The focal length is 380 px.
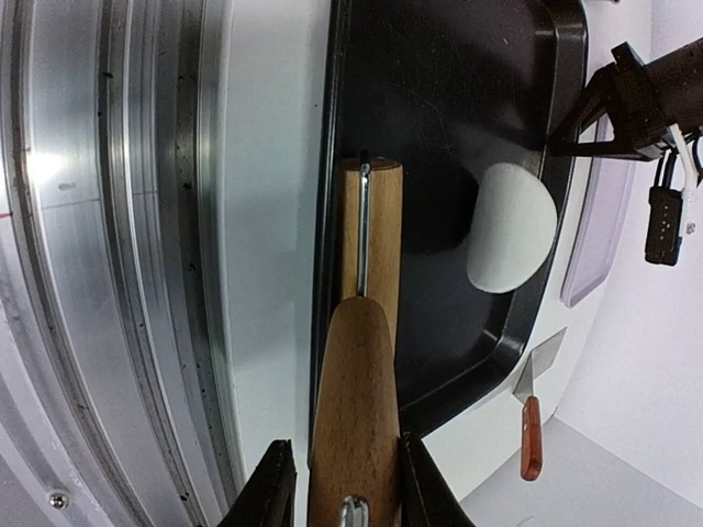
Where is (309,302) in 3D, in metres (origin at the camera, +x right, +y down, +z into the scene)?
(-0.017, 0.019, 0.182)

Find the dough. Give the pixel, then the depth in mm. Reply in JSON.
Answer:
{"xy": [511, 227], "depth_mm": 180}

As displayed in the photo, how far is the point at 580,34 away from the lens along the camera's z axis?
8.80 inches

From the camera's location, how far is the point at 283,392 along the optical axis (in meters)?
0.194

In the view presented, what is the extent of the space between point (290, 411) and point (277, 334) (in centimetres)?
5.6

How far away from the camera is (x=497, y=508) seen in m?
0.551

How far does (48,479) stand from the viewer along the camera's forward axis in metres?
0.113

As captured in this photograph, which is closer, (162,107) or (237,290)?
(162,107)

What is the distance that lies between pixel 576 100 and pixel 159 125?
297mm

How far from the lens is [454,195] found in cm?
21.8

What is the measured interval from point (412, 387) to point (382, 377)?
17.9 cm

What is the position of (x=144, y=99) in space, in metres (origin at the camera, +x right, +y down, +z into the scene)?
(-0.064, -0.053, 0.101)

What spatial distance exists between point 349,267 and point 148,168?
0.267 ft

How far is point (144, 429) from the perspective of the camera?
13.8 centimetres

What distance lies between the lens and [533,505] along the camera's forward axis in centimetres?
54.9

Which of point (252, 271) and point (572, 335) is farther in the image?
point (572, 335)

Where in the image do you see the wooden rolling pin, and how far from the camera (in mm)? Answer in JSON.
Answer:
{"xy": [357, 362], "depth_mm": 106}

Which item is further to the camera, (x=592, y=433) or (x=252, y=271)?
(x=592, y=433)

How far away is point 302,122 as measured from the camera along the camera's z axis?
0.480 ft
